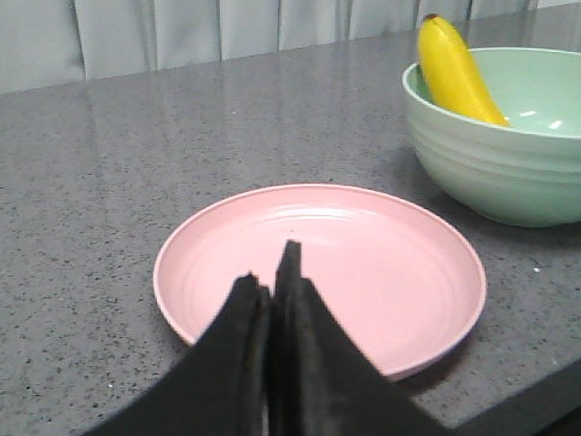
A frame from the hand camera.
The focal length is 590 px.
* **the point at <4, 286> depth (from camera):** 15 inches.
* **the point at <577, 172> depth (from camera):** 14 inches.
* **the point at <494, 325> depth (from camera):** 14 inches.
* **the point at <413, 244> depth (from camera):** 16 inches.
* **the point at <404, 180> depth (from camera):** 20 inches.
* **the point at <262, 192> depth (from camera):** 17 inches.
